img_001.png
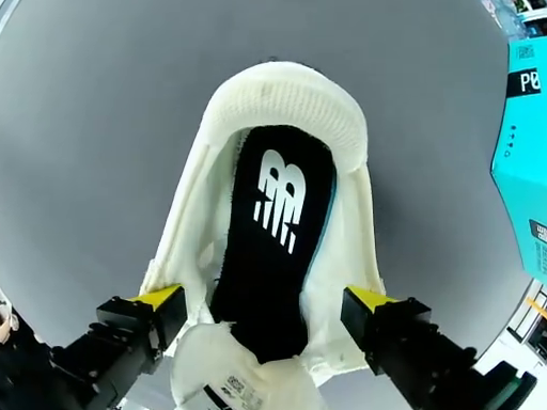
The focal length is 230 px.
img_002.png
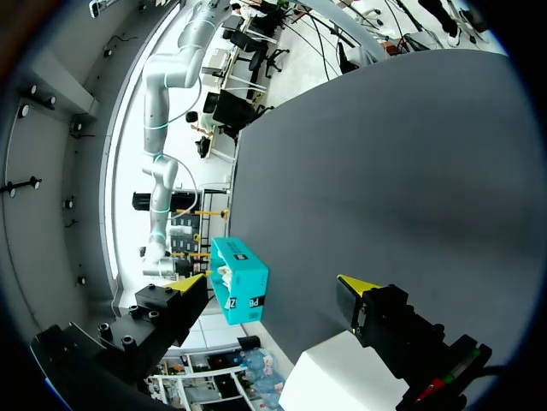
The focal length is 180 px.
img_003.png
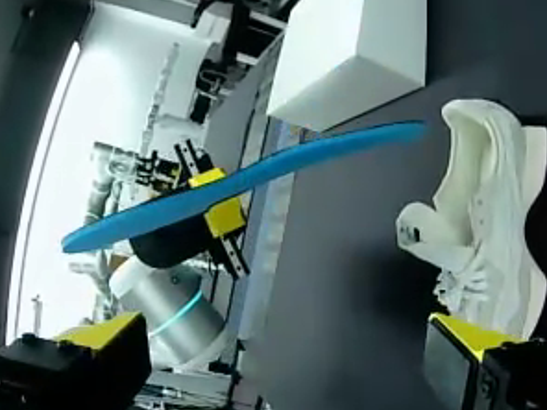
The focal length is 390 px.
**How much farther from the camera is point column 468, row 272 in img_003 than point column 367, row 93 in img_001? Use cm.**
16.6 centimetres

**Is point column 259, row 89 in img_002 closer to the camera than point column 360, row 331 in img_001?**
No

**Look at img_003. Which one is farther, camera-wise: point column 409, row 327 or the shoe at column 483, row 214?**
Point column 409, row 327

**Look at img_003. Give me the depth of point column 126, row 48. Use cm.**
457.2 centimetres

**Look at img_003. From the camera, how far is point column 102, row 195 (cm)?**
160.4 centimetres

